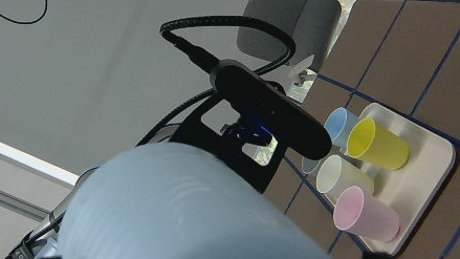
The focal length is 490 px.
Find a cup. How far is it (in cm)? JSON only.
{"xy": [362, 215], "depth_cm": 77.0}
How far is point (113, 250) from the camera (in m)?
0.129
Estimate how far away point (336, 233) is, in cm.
95.1
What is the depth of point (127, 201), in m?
0.146
